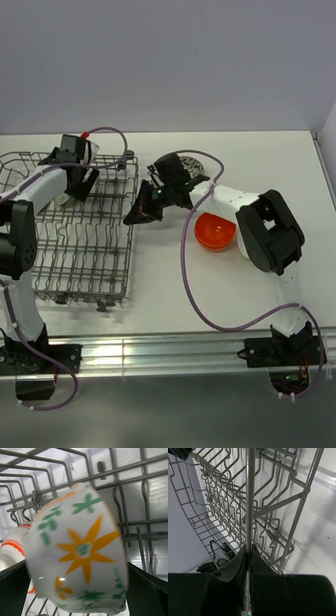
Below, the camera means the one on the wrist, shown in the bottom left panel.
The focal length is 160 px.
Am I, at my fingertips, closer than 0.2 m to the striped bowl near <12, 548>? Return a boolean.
True
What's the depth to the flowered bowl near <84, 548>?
Estimated at 0.100 m.
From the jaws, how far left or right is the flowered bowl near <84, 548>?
0.007 m to the right, more or less.
